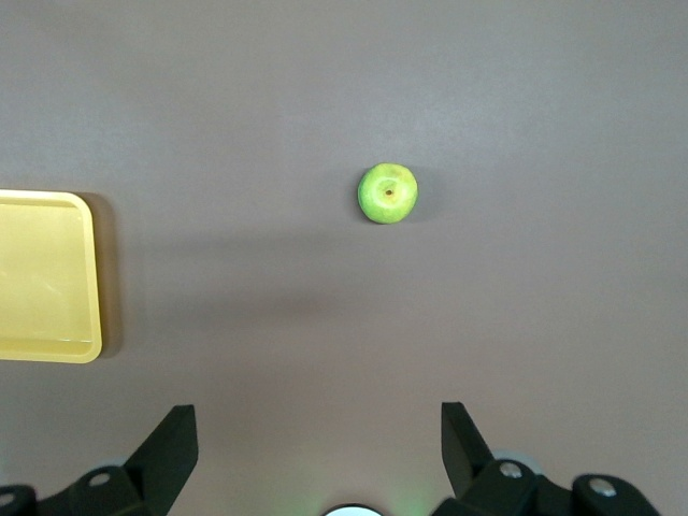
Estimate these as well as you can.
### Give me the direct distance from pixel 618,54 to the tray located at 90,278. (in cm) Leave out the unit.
80.6

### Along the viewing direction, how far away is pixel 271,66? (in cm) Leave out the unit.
57.4

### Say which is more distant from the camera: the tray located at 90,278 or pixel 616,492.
tray located at 90,278

